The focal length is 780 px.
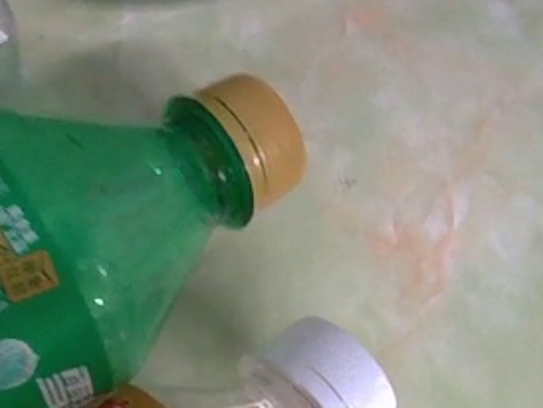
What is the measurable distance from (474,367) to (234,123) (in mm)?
107

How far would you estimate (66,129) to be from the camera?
0.471ft

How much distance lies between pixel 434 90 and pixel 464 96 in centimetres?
1.0

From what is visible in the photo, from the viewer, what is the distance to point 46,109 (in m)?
0.19

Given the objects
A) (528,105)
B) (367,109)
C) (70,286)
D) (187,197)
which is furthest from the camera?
(528,105)

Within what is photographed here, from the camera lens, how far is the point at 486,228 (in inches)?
9.25

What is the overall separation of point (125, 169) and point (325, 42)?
0.10 metres

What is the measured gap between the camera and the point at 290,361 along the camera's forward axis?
0.527 feet

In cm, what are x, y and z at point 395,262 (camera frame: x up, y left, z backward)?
(-1.6, -3.4, -22.0)

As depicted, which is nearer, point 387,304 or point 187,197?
point 187,197

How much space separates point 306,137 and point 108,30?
6.2 centimetres

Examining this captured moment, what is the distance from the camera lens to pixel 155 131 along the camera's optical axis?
0.525 feet

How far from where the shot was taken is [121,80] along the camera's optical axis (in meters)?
0.20

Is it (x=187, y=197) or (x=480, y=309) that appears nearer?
(x=187, y=197)

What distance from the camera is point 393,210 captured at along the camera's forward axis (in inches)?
8.83

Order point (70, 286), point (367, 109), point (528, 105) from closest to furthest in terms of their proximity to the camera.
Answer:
point (70, 286) < point (367, 109) < point (528, 105)

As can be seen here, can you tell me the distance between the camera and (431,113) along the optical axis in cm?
23.8

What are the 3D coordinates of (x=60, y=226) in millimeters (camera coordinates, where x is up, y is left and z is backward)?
(-4, 35, -127)

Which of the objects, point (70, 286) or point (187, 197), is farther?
point (187, 197)

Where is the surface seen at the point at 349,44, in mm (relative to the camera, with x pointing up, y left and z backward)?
(47, -22, -233)

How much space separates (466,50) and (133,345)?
15.8 cm

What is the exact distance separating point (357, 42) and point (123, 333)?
0.436 ft

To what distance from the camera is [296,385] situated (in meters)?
0.16
